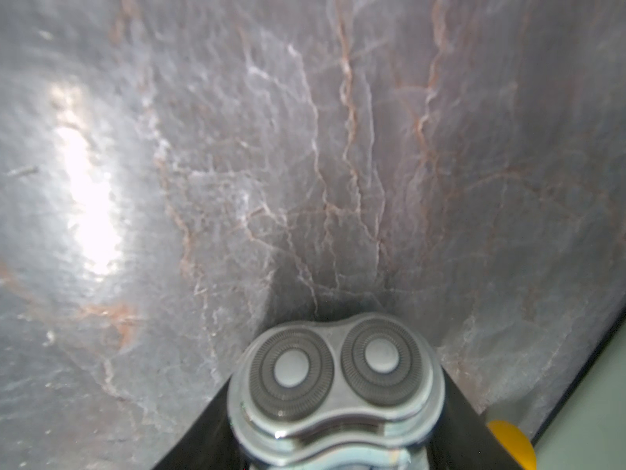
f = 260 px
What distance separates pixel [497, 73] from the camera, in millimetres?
58 mm
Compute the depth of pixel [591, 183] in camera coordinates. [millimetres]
77 mm
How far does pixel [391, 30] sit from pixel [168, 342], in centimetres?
10.1 cm
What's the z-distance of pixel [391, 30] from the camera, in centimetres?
5.2 cm
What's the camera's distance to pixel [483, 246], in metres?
0.084 m
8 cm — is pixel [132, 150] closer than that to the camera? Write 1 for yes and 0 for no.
1
